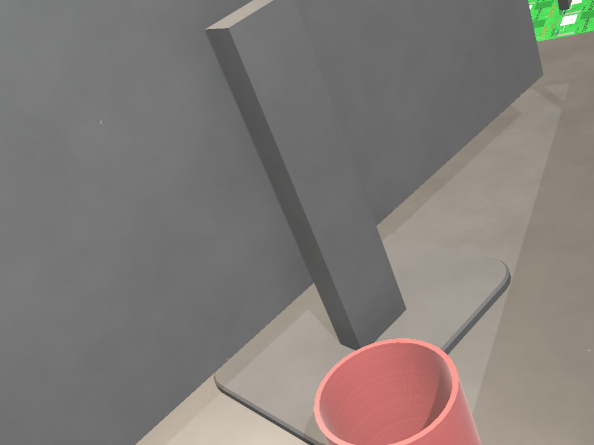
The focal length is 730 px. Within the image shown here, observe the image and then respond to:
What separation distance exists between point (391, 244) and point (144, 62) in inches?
12.70

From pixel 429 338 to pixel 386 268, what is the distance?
2.42 inches

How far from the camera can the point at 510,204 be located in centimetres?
68.2

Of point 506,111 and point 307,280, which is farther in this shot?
point 506,111

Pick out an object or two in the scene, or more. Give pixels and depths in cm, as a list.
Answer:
- monitor (167, 171): 45.7 cm

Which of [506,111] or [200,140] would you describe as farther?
[506,111]

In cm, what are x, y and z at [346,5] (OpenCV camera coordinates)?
(3.6, -15.8, 53.2)

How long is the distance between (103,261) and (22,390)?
8.6cm

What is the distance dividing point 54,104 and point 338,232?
0.720 ft

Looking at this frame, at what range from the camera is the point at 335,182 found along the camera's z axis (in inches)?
20.37

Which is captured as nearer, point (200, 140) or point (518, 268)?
point (200, 140)

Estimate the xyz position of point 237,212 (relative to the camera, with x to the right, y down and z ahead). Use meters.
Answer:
(-0.041, -0.007, 0.498)

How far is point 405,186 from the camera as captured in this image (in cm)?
60.8

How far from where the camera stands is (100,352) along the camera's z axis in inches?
17.62

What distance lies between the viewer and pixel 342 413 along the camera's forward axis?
429mm

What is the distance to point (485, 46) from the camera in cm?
64.7

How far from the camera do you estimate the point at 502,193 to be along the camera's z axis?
0.702m

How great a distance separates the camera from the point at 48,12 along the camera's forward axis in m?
0.392
